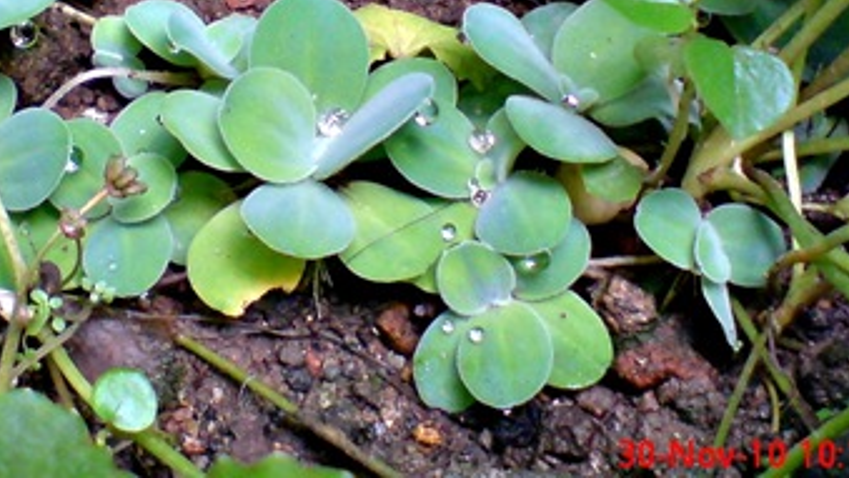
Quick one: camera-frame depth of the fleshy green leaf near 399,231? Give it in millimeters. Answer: 514 mm.
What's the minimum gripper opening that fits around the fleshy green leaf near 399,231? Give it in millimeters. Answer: 24 mm.
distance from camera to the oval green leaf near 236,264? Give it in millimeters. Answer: 512 mm.
